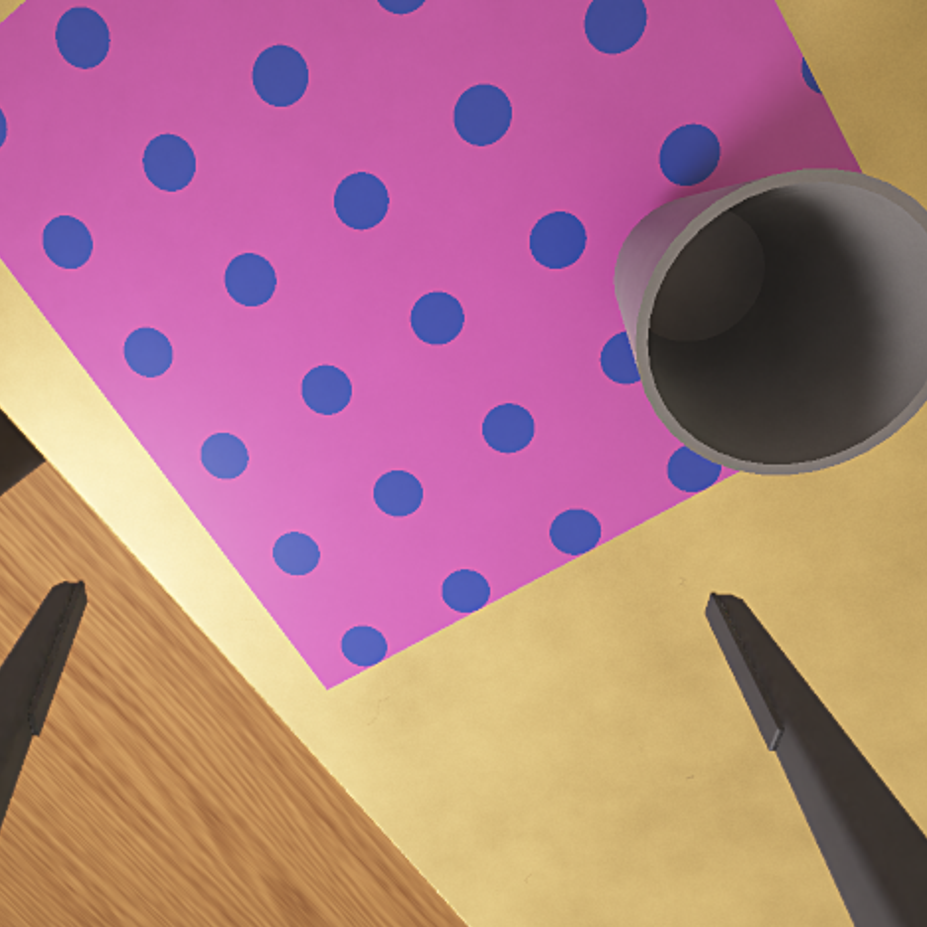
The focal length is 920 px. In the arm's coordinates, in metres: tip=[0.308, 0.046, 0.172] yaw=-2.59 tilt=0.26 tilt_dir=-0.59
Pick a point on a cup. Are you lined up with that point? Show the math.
Cup: at (789, 317)
Where the gripper would land: (429, 347)
Offset right in the image ≈ 0.117 m
Offset up in the image ≈ 0.022 m
Image right, in the arm's axes = (cos(yaw), sin(yaw)) = (cos(-2.59), sin(-2.59)) = (-0.852, -0.524)
Image up, in the arm's axes = (-sin(yaw), cos(yaw)) = (0.524, -0.852)
Move = offset right · image right + offset up · image up = 0.117 · (-0.852, -0.524) + 0.022 · (0.524, -0.852) = (-0.088, -0.080) m
New position = tip + move = (0.308, 0.046) + (-0.088, -0.080) = (0.220, -0.034) m
Length of the move = √((-0.088)² + (-0.080)²) = 0.119 m
Lined up (within 0.02 m)? 0.119 ≥ 0.02, so no
